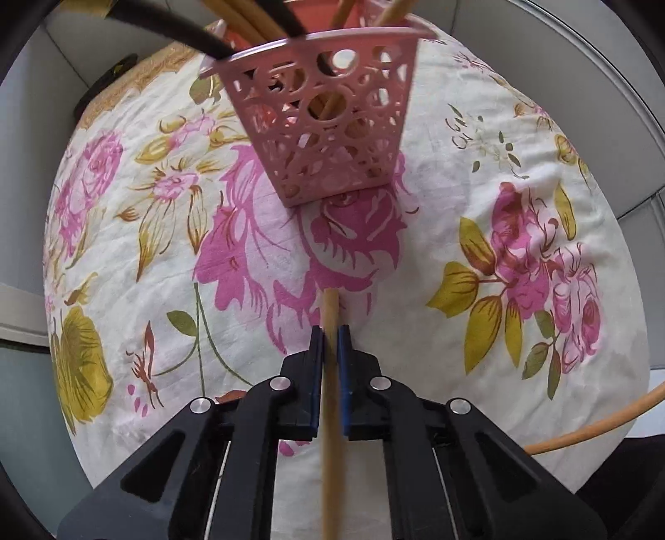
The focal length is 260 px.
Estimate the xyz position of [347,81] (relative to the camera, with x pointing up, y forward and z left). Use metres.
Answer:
(0.067, 0.072, -0.005)

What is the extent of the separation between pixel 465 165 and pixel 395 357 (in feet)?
0.440

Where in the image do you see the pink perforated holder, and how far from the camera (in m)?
[328,120], 0.091 m

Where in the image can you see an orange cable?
(603, 428)

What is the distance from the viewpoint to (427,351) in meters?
0.121

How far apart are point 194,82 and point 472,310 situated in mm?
334

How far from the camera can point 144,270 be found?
0.144m

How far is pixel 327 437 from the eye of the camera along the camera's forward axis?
0.111 metres

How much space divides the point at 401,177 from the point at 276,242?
3.40 inches

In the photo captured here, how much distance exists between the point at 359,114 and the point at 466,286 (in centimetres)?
10.3

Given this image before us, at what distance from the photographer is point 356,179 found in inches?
5.39

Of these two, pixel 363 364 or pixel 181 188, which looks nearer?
pixel 363 364

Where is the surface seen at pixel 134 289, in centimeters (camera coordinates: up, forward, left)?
(-1.2, 14.1, 13.9)

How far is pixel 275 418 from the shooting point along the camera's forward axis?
0.202ft

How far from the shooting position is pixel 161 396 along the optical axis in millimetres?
120

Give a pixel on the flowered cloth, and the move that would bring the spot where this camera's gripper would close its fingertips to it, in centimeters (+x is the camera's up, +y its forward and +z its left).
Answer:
[499, 174], offset (10.4, 1.4, -11.9)

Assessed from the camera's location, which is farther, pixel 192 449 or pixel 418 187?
pixel 418 187

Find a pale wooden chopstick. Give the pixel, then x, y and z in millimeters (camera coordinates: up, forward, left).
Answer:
(331, 307), at (-18, 128, 1)

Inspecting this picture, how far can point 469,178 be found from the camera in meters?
0.146

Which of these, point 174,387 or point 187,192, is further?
point 187,192

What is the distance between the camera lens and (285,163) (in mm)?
111
